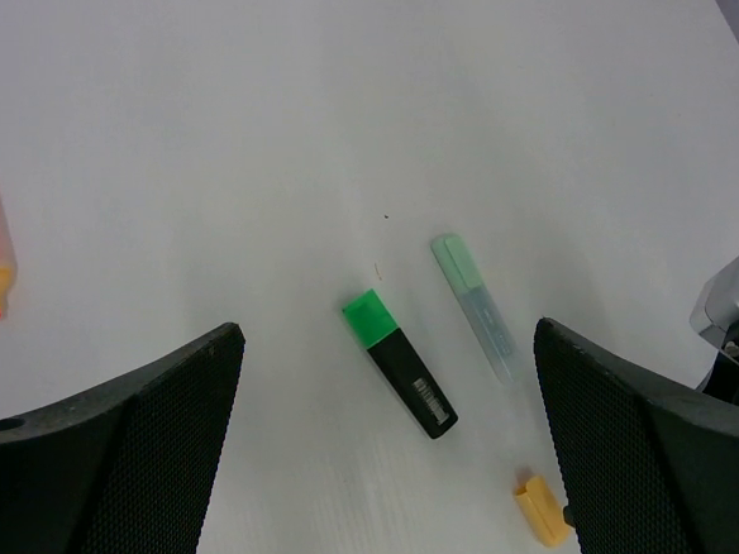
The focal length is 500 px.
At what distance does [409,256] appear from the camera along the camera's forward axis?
0.37 m

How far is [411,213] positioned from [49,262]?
0.24 meters

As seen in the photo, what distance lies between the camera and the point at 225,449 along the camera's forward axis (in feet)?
0.95

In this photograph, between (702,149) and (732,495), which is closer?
(732,495)

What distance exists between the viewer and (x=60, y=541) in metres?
0.07

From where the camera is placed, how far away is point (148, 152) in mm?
335

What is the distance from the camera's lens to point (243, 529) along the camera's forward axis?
27.9 cm

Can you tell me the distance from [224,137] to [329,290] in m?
0.13

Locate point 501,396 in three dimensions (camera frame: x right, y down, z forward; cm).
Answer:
(9.4, 8.5, 35.1)

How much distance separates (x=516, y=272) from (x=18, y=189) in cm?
34.4

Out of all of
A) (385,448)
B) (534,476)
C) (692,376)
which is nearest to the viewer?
(385,448)

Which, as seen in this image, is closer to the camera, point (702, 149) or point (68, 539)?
point (68, 539)

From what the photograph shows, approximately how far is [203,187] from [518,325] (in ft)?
0.81

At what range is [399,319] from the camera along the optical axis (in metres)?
0.35

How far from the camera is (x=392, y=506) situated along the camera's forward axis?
1.003 ft

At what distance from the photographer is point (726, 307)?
18.0cm

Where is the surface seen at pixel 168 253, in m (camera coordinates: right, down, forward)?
(-0.126, -0.015, 0.317)

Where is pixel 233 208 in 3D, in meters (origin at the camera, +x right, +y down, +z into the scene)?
(-0.092, -0.047, 0.339)

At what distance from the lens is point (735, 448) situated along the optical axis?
0.06 m

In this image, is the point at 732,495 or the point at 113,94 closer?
the point at 732,495

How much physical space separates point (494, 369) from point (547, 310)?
7.3cm

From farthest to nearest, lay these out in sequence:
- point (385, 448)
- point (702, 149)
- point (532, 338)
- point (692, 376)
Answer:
point (702, 149) > point (692, 376) > point (532, 338) > point (385, 448)

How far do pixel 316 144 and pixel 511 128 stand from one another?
0.18 m
